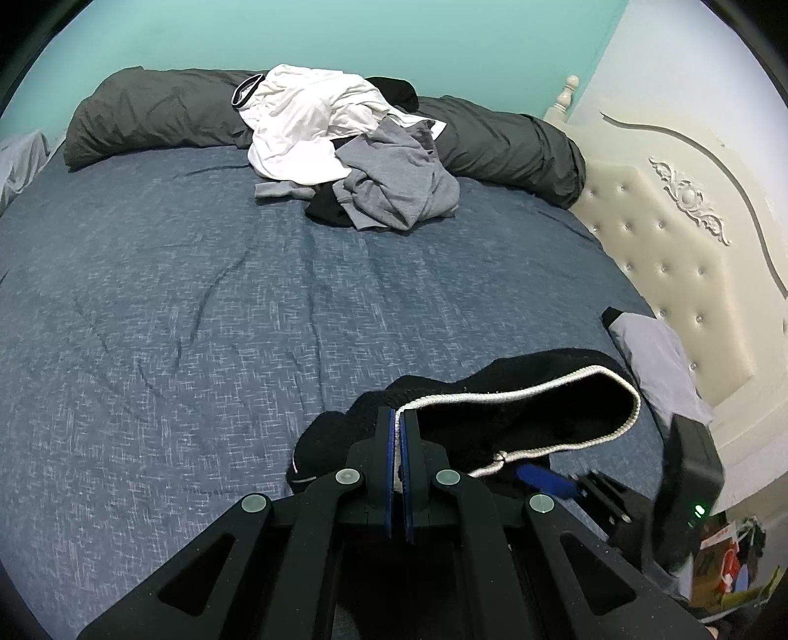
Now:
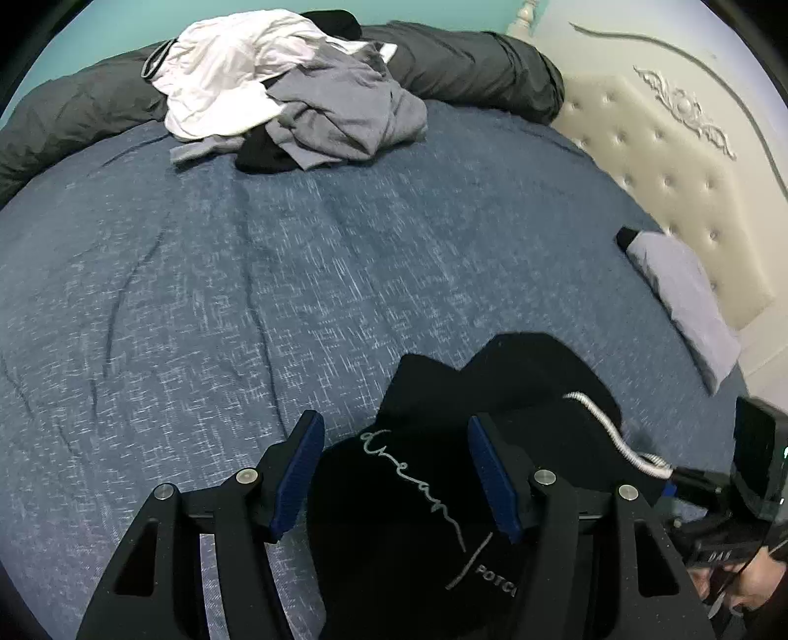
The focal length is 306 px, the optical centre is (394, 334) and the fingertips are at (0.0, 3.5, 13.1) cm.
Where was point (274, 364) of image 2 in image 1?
[323, 361]
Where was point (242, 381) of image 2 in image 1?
[299, 367]
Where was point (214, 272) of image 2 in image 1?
[287, 292]
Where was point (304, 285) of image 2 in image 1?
[349, 316]
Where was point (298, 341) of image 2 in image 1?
[341, 351]
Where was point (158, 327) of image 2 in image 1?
[241, 318]
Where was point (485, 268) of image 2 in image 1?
[478, 328]
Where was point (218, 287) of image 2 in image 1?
[289, 303]
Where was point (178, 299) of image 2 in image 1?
[258, 304]
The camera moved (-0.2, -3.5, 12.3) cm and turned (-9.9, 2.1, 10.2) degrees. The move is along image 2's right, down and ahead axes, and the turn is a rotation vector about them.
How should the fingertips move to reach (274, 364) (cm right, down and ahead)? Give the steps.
In image 1: (323, 361)
Lens distortion: small
Without the rotation = (323, 361) rotated by (9.9, -2.1, -10.2) degrees = (313, 322)
Parallax in y = 322 - 364 = -42 px
Pixels from centre = 322 - 334 = -12 px
Depth = (focal length × move down - pixels from centre × move ahead) / parallax = (306 × (-3.5) - (-12) × 12.3) / (-42) = (-1071 - (-147.6)) / (-42) = -923.4 / (-42) = 22.0 cm
Right of the camera ≈ -9.2 cm
Down from the camera ≈ 2.3 cm
From the fingertips = (right, down, depth) - fingertips = (-9.2, 2.3, 22.0) - (0.0, 3.5, 13.1) = (-9.2, -1.2, 8.9) cm
If I closed now, would that point be between the fingertips? no
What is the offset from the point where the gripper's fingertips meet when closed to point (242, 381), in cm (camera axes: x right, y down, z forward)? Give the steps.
In image 1: (299, 367)
Lens distortion: significant, but it mostly cancels in the depth
Without the rotation = (299, 367) rotated by (9.9, -2.1, -10.2) degrees = (290, 332)
Parallax in y = 332 - 381 = -49 px
Pixels from centre = 332 - 334 = -2 px
Depth = (focal length × move down - pixels from centre × move ahead) / parallax = (306 × (-3.5) - (-2) × 12.3) / (-49) = (-1071 - (-24.6)) / (-49) = -1046.4 / (-49) = 21.4 cm
Right of the camera ≈ -11.9 cm
Down from the camera ≈ 3.6 cm
From the fingertips = (right, down, depth) - fingertips = (-11.9, 3.6, 21.4) - (0.0, 3.5, 13.1) = (-11.9, 0.1, 8.3) cm
If I closed now, would that point be between the fingertips? no
